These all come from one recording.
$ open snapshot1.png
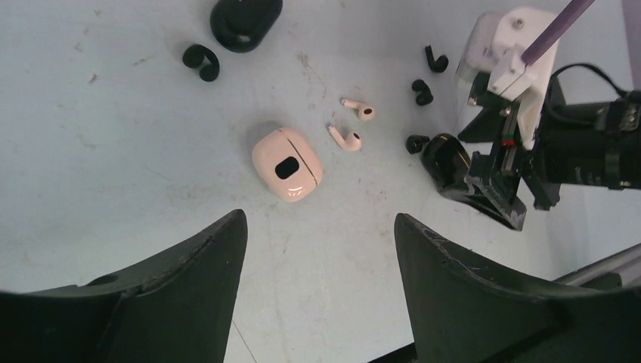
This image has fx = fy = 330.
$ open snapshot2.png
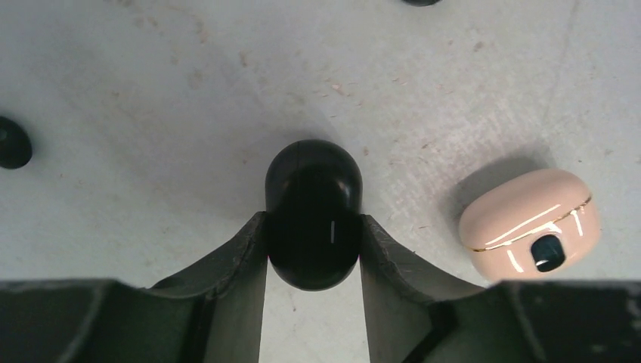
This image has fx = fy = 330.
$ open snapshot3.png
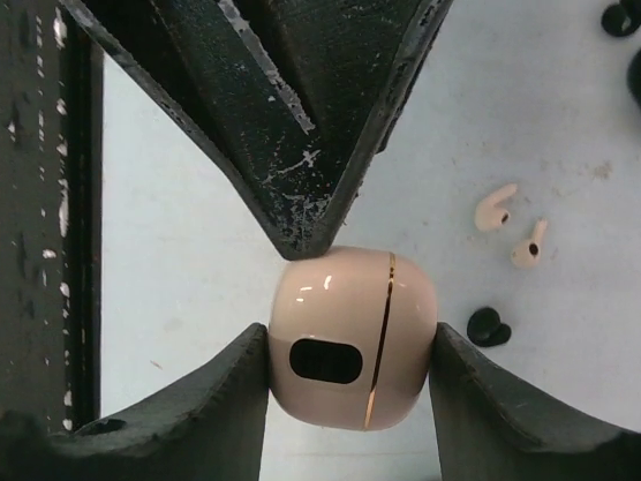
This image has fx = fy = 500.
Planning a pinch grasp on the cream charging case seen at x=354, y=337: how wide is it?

42 mm

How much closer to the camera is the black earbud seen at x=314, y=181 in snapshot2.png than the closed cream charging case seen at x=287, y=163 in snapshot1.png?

112 mm

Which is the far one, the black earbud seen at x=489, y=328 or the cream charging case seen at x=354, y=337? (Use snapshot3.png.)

the black earbud

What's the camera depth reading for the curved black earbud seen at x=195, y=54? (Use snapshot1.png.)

225 mm

